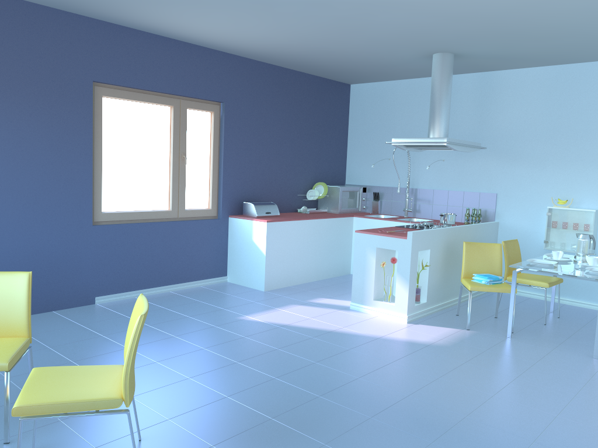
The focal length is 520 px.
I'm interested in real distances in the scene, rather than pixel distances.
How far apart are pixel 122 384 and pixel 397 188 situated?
206 inches

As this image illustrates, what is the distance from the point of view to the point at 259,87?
19.4ft

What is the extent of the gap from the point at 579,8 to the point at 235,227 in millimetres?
3714

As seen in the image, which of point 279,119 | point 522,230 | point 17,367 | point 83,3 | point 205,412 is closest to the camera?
point 205,412

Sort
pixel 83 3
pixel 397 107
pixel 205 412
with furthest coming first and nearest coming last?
pixel 397 107 → pixel 83 3 → pixel 205 412

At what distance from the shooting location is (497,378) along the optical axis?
3358 mm

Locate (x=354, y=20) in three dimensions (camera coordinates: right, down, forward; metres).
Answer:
(0.45, -1.63, 4.16)

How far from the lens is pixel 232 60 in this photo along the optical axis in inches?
220

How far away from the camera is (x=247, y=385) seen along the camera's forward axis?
3081mm

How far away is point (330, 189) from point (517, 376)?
3.76 m

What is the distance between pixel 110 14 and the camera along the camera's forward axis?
429 centimetres

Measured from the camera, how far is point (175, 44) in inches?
198

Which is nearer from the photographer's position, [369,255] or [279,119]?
[369,255]

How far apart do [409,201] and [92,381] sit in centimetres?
513

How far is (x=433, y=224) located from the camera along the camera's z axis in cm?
554

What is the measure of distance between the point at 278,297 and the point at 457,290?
1.81 meters

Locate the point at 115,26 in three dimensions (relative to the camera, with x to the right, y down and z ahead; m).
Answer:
(-1.62, -1.74, 4.57)

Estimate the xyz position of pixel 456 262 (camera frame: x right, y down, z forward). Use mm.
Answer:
(1570, 387, 5167)

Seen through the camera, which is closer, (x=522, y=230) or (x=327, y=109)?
(x=522, y=230)

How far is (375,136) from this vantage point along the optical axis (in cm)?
696

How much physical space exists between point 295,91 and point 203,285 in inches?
103

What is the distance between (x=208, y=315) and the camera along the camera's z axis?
177 inches
